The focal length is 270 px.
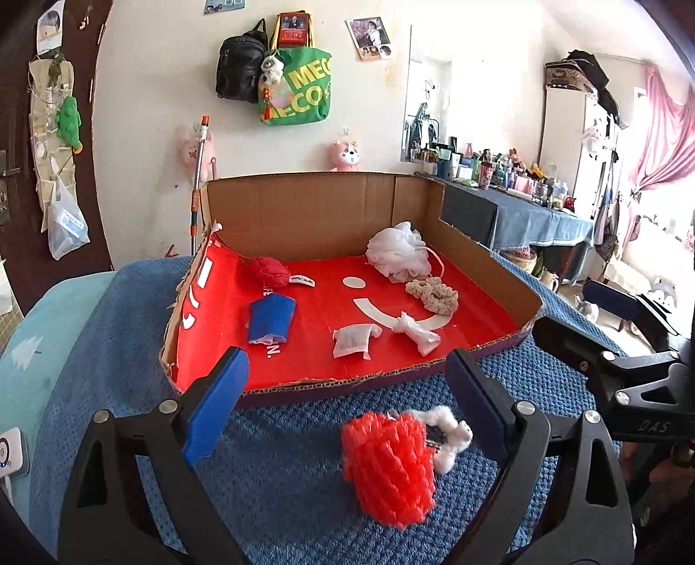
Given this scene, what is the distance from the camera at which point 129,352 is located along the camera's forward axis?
8.29 inches

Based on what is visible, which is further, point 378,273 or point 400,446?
point 378,273

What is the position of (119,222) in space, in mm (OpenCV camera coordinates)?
(-1225, -299, 1052)

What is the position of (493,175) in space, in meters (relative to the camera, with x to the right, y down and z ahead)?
(0.900, -0.617, 1.360)

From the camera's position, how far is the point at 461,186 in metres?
1.176

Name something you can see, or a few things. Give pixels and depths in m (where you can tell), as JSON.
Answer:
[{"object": "red foam net", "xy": [386, 470]}, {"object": "cardboard tray", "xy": [321, 209], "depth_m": 0.381}, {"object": "white fluffy clip", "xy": [447, 435], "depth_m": 0.170}]

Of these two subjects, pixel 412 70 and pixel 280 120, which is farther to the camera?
pixel 412 70

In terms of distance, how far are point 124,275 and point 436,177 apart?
4.620 feet

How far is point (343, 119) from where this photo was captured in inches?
46.41

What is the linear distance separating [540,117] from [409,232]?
2.188m

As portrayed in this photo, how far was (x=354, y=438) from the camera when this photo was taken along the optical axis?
0.405ft

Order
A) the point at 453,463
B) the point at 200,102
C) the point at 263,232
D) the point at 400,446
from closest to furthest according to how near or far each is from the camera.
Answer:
the point at 400,446, the point at 453,463, the point at 263,232, the point at 200,102

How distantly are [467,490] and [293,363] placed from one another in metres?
0.186

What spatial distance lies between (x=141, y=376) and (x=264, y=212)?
0.869 feet

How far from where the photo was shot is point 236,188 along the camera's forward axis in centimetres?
33.1

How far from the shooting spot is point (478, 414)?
74 mm

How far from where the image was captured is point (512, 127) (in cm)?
143.6

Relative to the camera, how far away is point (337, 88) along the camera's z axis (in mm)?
1087
